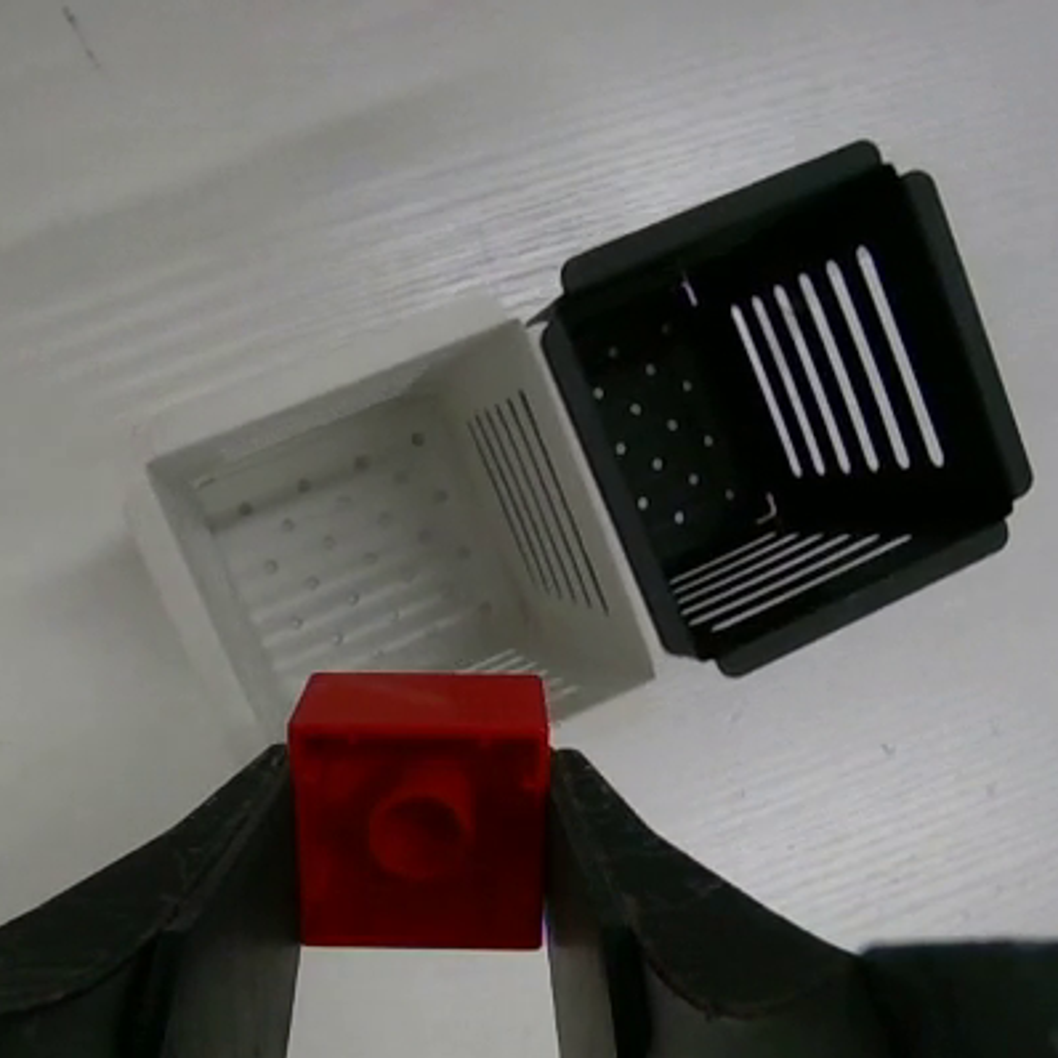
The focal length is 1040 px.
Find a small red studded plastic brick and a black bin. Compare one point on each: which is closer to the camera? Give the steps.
Small red studded plastic brick: pixel (421, 769), depth ≈ 12.5 cm
Black bin: pixel (777, 370), depth ≈ 27.6 cm
Compare the depths: 12.5 < 27.6
Closer to the camera: small red studded plastic brick
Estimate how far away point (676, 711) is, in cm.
31.8
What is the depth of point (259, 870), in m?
0.11
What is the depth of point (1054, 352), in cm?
32.5
